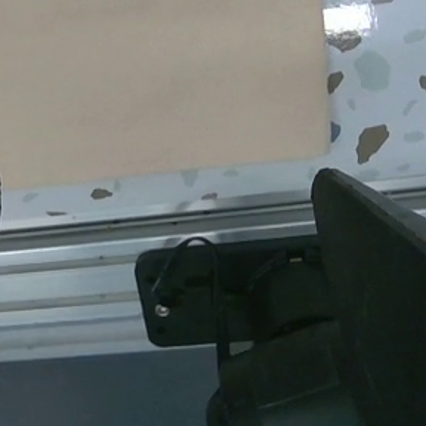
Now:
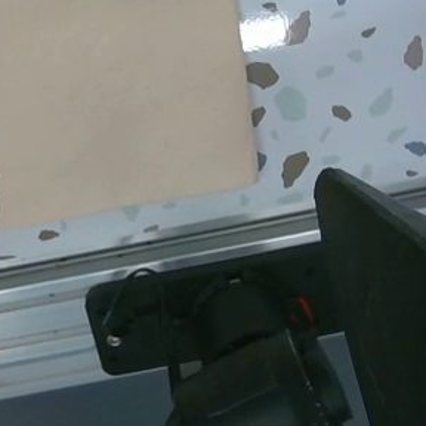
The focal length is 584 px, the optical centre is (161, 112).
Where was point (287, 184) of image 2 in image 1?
[362, 159]
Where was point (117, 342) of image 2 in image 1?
[165, 312]
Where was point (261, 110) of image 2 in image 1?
[338, 75]
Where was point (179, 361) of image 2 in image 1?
[230, 339]
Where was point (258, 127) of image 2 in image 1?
[333, 94]
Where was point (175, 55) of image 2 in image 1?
[247, 9]
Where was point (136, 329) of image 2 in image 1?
[186, 300]
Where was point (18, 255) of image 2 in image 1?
[69, 212]
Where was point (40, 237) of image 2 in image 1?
[93, 195]
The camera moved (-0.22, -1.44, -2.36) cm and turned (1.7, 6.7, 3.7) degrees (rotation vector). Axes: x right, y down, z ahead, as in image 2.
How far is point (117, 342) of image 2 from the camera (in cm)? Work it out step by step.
In image 1: (165, 312)
Lens distortion: small
Corrected for the turn = (165, 312) rotated by (-1.7, -6.7, -3.7) degrees = (110, 334)
Parallax in y = 334 - 342 = -8 px, too small to triangulate
Depth ≈ 39.4 cm
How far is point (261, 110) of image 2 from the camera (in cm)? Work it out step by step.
In image 1: (338, 75)
Lens distortion: small
Corrected for the turn = (338, 75) rotated by (-1.7, -6.7, -3.7) degrees = (263, 84)
Parallax in y = 84 - 110 = -26 px
Pixels from centre = 84 - 112 = -28 px
Depth = (focal length · move down - pixels from centre · move ahead) / parallax = (584 · (-1.44) - (-28) · (-2.36)) / (-26) = (-840.96 - 66.08) / (-26) = -907.04 / (-26) = 34.9 cm
